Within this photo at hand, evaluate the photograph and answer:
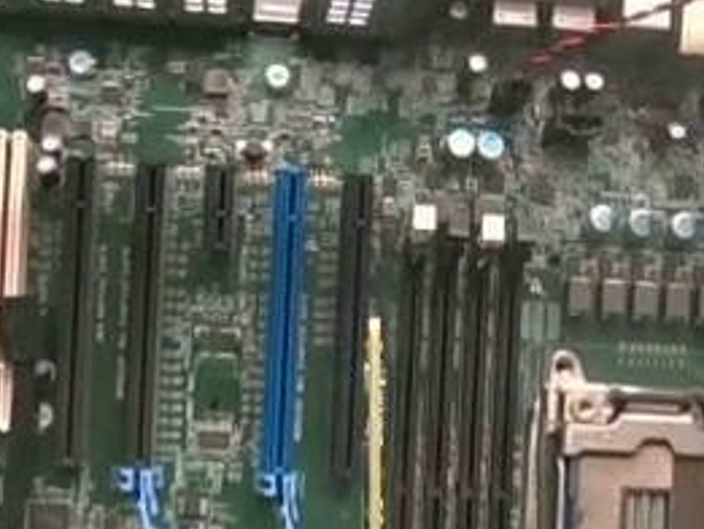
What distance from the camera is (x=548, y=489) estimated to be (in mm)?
323

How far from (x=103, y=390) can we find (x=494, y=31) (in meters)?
0.159

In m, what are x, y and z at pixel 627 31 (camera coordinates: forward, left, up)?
(0.324, -0.080, 0.067)

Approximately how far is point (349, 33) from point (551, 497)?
154 mm

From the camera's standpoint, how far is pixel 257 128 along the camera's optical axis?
0.331 m

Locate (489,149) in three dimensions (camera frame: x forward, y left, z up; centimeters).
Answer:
(33.0, -4.1, 3.4)

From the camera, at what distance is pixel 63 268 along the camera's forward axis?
1.016 feet

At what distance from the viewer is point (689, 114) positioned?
13.71 inches

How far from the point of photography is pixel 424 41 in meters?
0.341

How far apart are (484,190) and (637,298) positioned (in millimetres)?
58

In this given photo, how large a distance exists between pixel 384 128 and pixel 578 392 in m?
0.101

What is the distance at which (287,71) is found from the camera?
333 mm

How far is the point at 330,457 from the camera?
315 mm

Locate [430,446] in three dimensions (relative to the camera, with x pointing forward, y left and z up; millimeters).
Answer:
(321, -24, -56)

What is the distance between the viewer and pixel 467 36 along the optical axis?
0.342 metres

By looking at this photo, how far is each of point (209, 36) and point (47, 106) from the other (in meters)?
0.053

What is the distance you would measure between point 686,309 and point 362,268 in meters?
0.102

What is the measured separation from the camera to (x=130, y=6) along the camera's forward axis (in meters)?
0.317
